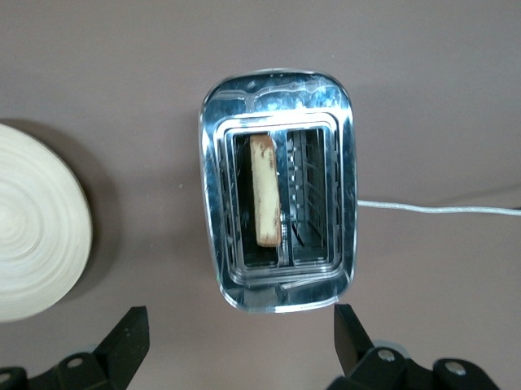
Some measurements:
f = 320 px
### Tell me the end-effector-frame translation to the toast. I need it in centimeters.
Estimate: 1.6 centimetres to the right, 5.0 centimetres up and 12.4 centimetres forward.

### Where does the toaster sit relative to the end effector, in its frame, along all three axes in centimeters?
Move the gripper 2.6 centimetres to the right, 13.6 centimetres up and 14.8 centimetres forward.

